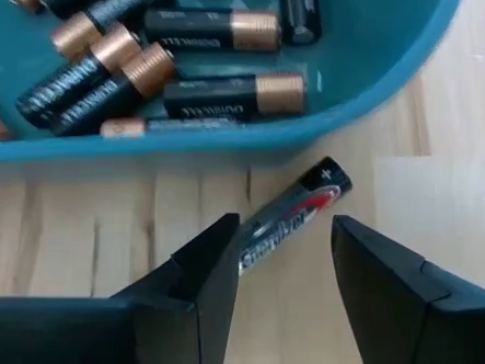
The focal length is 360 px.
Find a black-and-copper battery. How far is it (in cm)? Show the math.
Pixel: (184, 29)
Endpoints: (144, 27), (279, 31)
Apparent span = √((279 - 144)² + (31 - 27)²) = 135 px
Physical span ≈ 4.9 cm
Distance from the camera = focal length · physical span / apparent span = 360 · 4.9 / 135 = 13.1 cm
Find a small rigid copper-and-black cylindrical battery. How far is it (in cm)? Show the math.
Pixel: (72, 80)
Endpoints: (25, 118), (135, 35)
Apparent span = √((135 - 25)² + (118 - 35)²) = 138 px
Physical span ≈ 4.9 cm
Distance from the camera = focal length · physical span / apparent span = 360 · 4.9 / 138 = 12.8 cm
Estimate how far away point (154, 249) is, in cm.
12.6
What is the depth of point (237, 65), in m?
0.14
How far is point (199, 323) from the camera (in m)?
0.06
